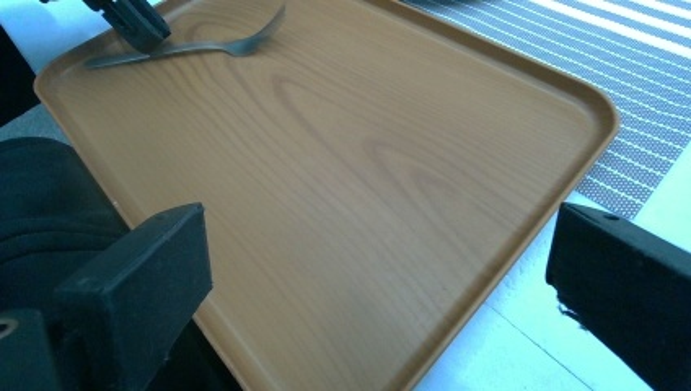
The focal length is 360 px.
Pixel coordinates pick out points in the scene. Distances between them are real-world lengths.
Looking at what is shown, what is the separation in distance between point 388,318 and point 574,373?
0.278ft

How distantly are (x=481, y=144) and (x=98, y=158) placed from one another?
261 mm

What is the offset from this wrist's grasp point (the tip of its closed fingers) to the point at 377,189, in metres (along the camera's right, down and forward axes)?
(0.011, -0.010, 0.101)

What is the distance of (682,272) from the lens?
62 millimetres

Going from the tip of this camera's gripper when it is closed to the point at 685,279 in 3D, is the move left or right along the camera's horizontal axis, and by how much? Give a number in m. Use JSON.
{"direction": "right", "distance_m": 0.051}

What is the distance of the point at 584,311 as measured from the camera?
84 millimetres

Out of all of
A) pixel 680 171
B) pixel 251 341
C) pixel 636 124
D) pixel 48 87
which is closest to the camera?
pixel 251 341

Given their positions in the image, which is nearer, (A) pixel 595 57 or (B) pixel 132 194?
(B) pixel 132 194

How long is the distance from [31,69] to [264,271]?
0.320 metres

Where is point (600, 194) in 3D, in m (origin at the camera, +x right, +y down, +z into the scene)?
(0.146, 0.000, 0.201)

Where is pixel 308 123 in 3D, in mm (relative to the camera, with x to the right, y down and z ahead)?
(-25, -50, 248)

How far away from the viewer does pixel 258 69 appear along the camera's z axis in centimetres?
28.4

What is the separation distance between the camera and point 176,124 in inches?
10.26

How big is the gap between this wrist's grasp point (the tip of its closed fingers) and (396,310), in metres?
0.082

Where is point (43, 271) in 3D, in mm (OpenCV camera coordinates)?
(-152, 38, 177)

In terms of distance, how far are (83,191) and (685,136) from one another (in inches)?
15.43

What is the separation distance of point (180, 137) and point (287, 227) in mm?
114

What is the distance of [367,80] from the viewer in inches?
10.39

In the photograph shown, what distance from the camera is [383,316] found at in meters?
0.174

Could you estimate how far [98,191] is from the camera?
0.244 m

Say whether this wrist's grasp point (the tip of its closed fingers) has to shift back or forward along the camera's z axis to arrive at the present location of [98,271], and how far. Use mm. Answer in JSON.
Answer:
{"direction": "back", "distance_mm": 52}

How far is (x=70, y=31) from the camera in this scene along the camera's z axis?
13.72 inches

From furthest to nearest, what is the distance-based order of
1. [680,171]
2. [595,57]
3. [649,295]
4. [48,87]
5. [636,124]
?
[48,87]
[595,57]
[636,124]
[680,171]
[649,295]

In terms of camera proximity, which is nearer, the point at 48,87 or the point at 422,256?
the point at 422,256

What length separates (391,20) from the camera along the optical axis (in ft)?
0.981

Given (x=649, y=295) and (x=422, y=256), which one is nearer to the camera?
(x=649, y=295)

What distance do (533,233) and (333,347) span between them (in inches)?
4.53
